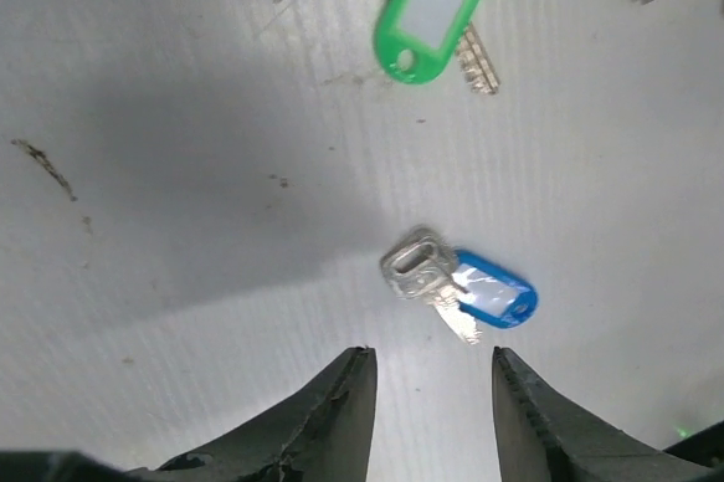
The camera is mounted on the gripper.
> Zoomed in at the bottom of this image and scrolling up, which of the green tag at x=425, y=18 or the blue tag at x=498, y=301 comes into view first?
the blue tag
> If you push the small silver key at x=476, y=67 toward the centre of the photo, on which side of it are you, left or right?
right
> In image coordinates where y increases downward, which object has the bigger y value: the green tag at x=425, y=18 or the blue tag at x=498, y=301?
the blue tag
